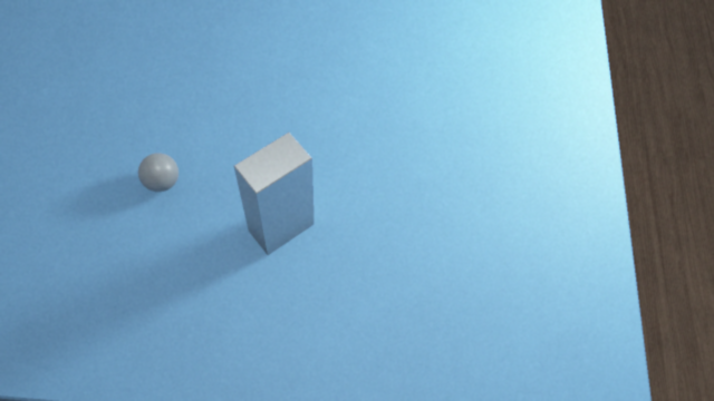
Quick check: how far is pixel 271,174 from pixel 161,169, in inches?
6.3
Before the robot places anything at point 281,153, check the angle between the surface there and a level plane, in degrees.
0
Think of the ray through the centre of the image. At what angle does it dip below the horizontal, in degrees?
62
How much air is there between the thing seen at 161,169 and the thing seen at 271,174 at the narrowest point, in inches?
3.5
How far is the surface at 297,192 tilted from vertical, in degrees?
0
